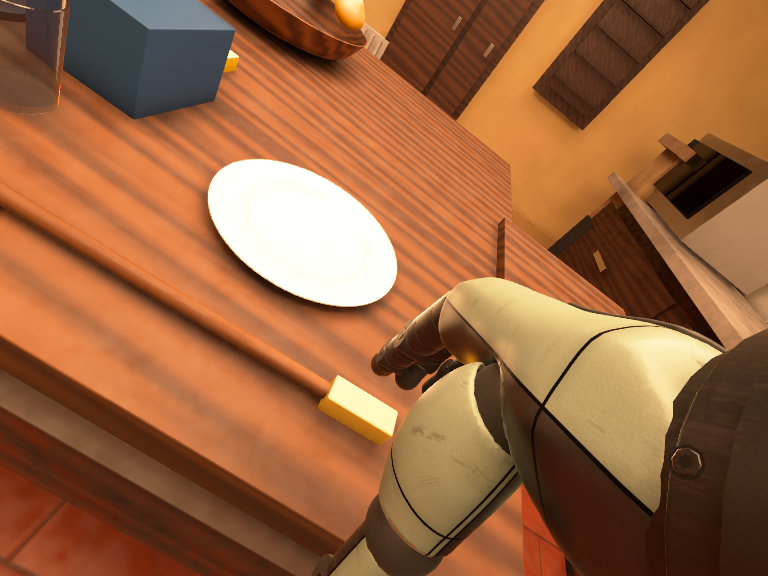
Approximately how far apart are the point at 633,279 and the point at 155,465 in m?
2.376

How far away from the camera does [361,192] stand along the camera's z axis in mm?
664

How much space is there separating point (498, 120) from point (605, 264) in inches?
61.58

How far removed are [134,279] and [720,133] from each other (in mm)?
3898

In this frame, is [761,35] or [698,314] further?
[761,35]

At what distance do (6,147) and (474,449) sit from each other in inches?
18.74

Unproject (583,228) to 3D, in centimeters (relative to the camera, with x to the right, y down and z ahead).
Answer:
(151.0, -45.0, 289.3)

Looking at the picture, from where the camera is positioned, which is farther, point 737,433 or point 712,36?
point 712,36

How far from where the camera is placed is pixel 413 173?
85.6 cm

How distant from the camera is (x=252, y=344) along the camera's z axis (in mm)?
335

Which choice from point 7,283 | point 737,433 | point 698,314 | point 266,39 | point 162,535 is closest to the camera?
point 737,433

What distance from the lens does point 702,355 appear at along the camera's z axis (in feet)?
0.202

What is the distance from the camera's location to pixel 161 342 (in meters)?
0.311

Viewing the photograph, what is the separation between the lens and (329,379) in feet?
1.241

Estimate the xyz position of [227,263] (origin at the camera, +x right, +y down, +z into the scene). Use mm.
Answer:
(-164, -26, 401)

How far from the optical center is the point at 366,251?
0.541 m

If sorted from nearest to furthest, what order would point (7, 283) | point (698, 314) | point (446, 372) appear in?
point (446, 372), point (7, 283), point (698, 314)

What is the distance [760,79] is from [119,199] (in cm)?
389.2

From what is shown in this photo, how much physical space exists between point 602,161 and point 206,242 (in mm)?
3543

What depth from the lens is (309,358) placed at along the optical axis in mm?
381

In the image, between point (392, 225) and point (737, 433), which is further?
point (392, 225)

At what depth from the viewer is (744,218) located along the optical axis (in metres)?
1.962

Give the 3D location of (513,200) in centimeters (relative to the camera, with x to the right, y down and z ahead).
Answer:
(119.1, -80.5, 351.5)
